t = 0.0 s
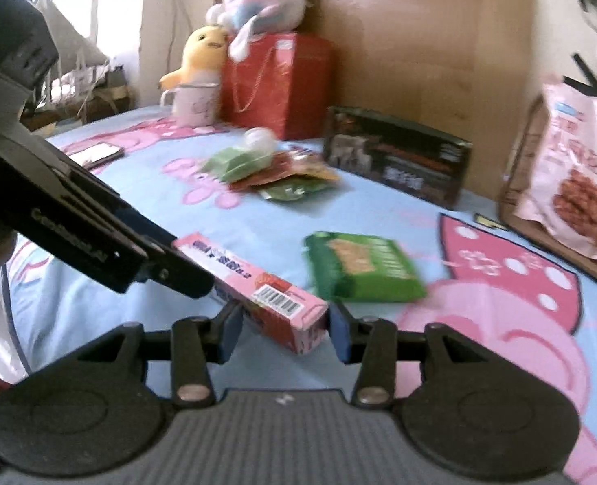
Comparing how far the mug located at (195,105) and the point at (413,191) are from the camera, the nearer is the point at (413,191).
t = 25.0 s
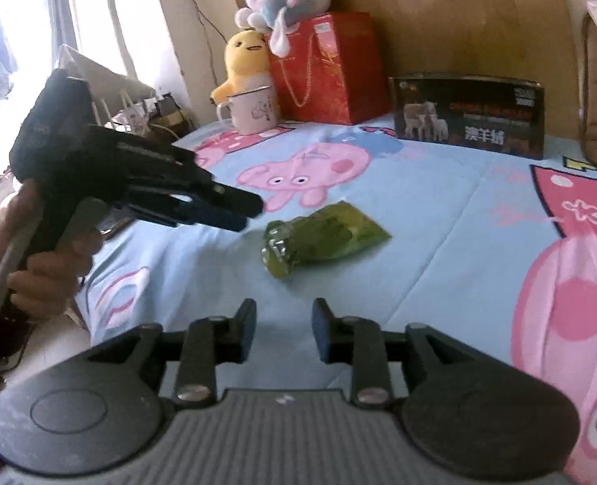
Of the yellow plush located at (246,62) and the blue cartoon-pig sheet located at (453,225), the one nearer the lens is the blue cartoon-pig sheet.
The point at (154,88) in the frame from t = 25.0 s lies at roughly 0.839 m from the camera.
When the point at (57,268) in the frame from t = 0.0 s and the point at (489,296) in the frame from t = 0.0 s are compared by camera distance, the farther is the point at (489,296) in the frame from t = 0.0 s.
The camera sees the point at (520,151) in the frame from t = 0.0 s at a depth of 0.385 m.
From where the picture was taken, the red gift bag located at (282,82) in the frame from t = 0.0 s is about 0.465 m away.
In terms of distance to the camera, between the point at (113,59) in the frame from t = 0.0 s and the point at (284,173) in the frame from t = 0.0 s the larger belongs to the point at (113,59) in the frame from t = 0.0 s.
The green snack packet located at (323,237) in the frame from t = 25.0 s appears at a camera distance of 0.208 m.
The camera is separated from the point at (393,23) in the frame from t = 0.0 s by 0.411 m.
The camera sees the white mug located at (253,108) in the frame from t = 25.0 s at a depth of 0.525 m.
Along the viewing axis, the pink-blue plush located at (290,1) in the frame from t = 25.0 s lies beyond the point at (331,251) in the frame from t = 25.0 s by 0.189 m.
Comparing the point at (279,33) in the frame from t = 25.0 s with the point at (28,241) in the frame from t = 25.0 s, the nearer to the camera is the point at (28,241) in the frame from t = 25.0 s.
